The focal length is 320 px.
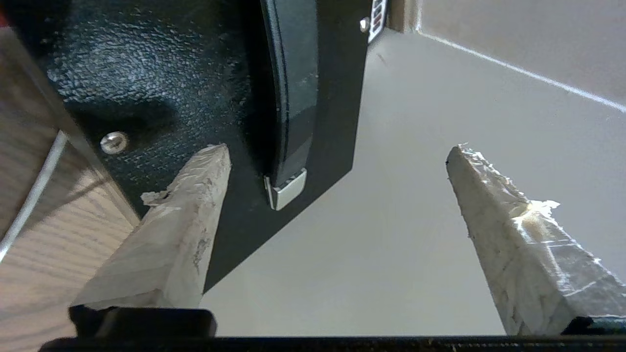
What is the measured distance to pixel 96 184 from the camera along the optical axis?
0.266 m

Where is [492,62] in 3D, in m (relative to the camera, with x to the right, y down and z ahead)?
(0.239, -0.153, 0.419)

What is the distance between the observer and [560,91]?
1.259 ft

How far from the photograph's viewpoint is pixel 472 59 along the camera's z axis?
42.7cm

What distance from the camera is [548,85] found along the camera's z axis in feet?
1.279

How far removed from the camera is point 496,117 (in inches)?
15.20

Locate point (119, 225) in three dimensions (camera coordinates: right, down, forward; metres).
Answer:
(-0.194, 0.048, 0.310)

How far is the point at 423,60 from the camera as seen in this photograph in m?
0.443

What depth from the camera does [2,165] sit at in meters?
0.207

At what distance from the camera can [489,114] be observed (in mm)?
390

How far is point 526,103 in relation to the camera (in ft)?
1.264
